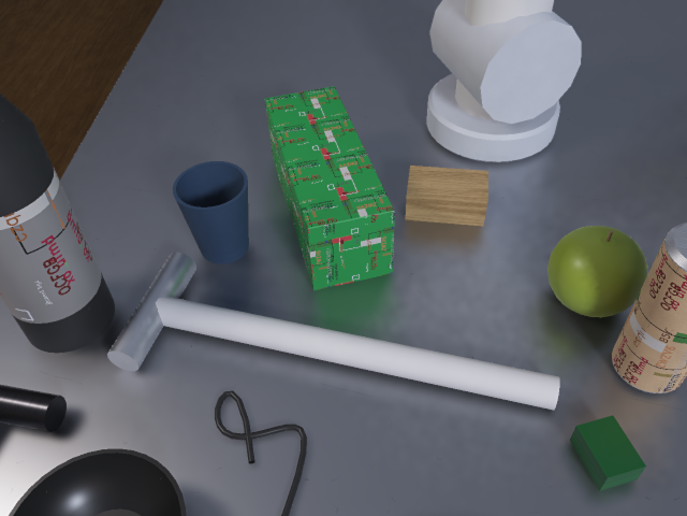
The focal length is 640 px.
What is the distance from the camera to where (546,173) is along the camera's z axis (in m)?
0.67

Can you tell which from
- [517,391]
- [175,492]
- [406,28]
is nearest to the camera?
[175,492]

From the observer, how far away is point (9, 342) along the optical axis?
53.7cm

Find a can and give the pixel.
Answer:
[682,304]

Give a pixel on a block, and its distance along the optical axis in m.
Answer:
[447, 196], 0.596 m

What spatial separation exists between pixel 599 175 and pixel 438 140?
6.70 inches

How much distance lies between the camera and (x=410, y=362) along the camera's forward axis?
48.3cm

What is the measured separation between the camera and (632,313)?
0.46m

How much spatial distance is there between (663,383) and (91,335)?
0.45 metres

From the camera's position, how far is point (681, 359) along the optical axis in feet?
1.47

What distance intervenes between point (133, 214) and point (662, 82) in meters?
0.64

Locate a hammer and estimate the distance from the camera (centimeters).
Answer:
[315, 343], 49.8 centimeters

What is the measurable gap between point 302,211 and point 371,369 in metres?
0.14

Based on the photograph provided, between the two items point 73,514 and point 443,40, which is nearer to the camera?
point 73,514

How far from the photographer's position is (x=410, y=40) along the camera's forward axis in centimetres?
86.9

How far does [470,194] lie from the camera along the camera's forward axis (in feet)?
1.96

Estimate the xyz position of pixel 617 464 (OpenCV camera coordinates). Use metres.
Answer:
(0.182, 0.137, 0.427)

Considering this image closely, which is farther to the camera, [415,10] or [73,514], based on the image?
[415,10]

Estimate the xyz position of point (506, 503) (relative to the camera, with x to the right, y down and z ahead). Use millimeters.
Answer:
(109, 165, 431)

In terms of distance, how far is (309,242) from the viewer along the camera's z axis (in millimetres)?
521

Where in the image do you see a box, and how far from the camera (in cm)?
(330, 188), 54.3 cm
